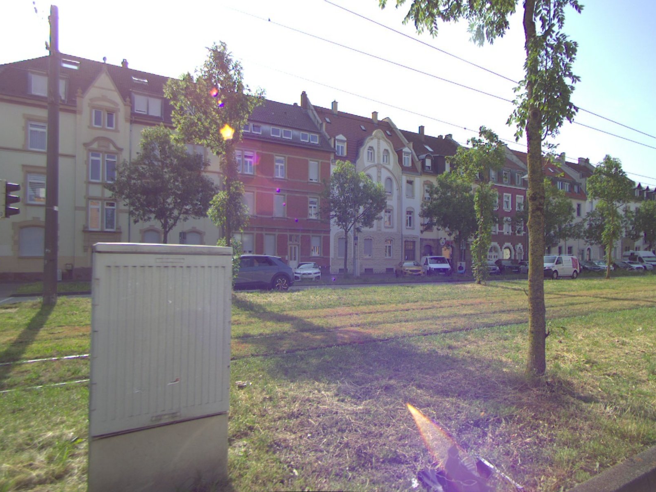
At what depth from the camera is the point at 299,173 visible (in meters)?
38.8

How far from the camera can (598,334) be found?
7413mm

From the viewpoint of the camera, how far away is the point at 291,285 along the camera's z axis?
16386 millimetres

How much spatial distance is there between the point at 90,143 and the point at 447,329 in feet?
99.4

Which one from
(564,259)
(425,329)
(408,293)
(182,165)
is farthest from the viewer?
(564,259)

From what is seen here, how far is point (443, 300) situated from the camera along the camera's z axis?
13526mm

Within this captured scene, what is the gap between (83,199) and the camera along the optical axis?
28962 mm

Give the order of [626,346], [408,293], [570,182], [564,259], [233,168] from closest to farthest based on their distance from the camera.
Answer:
1. [626,346]
2. [233,168]
3. [408,293]
4. [564,259]
5. [570,182]

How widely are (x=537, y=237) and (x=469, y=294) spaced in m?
11.5

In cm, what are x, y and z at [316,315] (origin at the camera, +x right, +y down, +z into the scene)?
(-30, 166, 1002)

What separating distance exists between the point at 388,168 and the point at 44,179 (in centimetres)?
3694

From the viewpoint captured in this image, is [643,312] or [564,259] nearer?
[643,312]

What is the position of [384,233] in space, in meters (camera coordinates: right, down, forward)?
(6.06, -1.27, 43.99)

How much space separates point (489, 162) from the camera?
2077 centimetres

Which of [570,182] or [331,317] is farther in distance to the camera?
[570,182]

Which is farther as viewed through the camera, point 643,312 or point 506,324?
point 643,312

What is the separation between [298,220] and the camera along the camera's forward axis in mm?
38614

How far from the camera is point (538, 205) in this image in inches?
170

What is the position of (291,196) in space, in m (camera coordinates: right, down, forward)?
(-3.48, -4.51, 38.26)

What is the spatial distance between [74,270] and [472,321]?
2896 cm

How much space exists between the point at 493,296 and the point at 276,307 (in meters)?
8.24

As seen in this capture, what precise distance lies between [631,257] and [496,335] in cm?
6232

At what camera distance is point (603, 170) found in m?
27.5
